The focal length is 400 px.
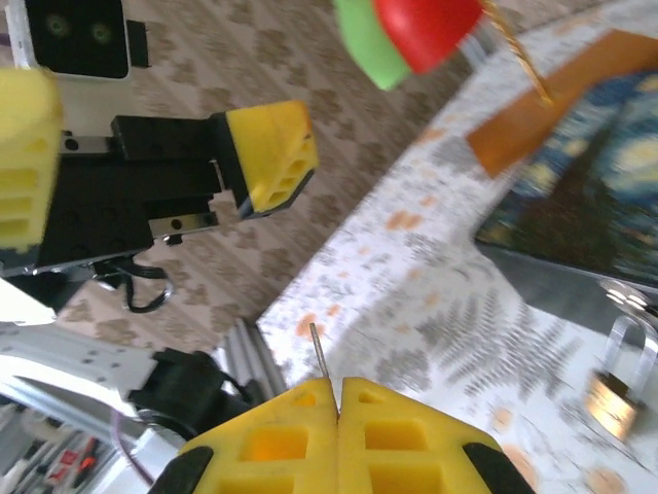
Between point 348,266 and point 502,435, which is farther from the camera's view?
point 348,266

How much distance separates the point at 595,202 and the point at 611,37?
36.6 cm

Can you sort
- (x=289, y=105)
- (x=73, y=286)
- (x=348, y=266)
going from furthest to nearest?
(x=348, y=266) > (x=73, y=286) > (x=289, y=105)

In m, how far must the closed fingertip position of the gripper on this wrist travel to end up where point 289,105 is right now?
0.14

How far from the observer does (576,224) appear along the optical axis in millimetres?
246

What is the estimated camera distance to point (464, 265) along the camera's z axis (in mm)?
428

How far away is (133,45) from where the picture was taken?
0.671ft

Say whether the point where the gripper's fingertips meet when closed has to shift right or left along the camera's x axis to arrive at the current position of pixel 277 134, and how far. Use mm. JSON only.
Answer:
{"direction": "left", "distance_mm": 27}

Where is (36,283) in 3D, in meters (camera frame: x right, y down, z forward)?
(-0.194, 0.024, 0.260)

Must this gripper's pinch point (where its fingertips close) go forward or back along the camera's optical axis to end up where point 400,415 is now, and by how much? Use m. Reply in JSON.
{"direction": "back", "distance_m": 0.021}

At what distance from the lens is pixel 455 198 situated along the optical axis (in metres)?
0.52

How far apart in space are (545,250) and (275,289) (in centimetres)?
60.2

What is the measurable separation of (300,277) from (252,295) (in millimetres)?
127

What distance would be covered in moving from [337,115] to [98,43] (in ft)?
2.00

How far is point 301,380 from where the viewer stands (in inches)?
19.75

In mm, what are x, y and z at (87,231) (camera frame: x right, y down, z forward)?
(-106, -7, 173)

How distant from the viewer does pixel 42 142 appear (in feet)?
0.36

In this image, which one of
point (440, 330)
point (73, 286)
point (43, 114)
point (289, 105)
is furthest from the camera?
point (440, 330)

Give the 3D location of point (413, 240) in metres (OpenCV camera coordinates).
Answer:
(0.108, -0.008, 0.530)

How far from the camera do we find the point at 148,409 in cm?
38.8

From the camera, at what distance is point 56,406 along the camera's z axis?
2.171ft

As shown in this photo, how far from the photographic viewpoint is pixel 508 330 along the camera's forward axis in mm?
335

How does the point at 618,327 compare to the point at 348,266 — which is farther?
the point at 348,266

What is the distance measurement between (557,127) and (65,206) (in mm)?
344

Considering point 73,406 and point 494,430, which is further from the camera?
point 73,406

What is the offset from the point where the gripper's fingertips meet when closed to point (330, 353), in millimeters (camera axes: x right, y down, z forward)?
(-3, 96, 403)

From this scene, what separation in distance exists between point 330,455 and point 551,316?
0.31 meters
